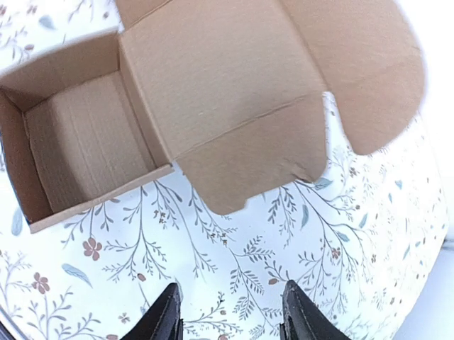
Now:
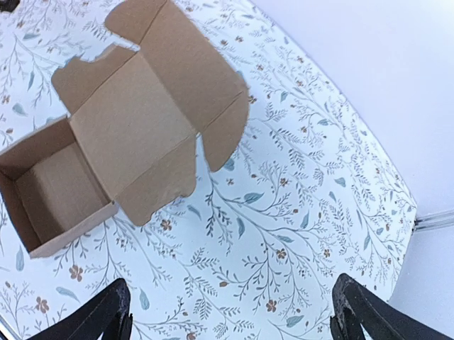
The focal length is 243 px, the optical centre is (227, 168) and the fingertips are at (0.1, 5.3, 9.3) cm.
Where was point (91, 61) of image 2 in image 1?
out of view
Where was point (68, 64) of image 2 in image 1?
out of view
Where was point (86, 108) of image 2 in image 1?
[151, 22]
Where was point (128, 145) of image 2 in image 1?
[211, 86]
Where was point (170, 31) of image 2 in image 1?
out of view
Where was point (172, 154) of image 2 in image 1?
[286, 113]
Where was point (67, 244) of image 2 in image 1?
[86, 210]
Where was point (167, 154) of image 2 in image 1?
[276, 110]
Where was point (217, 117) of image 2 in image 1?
[370, 78]
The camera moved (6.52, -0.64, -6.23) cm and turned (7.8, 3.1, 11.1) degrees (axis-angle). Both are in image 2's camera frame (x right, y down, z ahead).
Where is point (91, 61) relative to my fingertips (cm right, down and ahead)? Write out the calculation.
Same point in image 1: out of view, so can't triangulate
Depth ≈ 18.1 cm
Right of the camera ≈ -12.3 cm
Down from the camera ≈ -9.7 cm
From the fingertips = (right, down, depth) - fingertips = (-12.3, -9.7, 18.1) - (0.1, 5.3, 9.3) = (-12.4, -15.0, 8.8) cm
Between the fingers? no
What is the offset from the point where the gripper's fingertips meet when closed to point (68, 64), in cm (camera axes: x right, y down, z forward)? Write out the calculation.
Same point in image 1: out of view, so can't triangulate
Depth ≈ 17.0 cm
Right of the camera ≈ -14.2 cm
Down from the camera ≈ -9.3 cm
From the fingertips = (right, down, depth) - fingertips = (-14.2, -9.3, 17.0) - (0.1, 5.3, 9.3) = (-14.3, -14.6, 7.7) cm
Between the fingers? no
